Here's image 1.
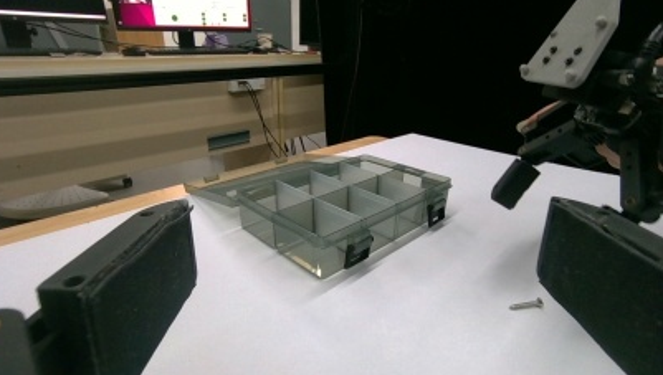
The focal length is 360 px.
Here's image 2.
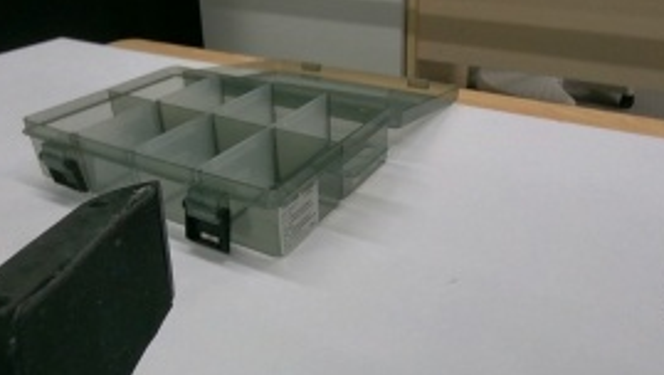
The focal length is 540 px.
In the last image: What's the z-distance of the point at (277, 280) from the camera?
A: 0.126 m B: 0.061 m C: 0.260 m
C: 0.260 m
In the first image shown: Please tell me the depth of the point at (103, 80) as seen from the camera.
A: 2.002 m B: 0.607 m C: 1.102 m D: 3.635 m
C: 1.102 m
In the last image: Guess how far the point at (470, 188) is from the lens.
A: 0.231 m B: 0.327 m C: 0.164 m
B: 0.327 m
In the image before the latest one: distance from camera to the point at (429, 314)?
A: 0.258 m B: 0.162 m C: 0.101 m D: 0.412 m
A: 0.258 m
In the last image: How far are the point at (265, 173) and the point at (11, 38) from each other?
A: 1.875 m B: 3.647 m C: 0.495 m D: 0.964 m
D: 0.964 m
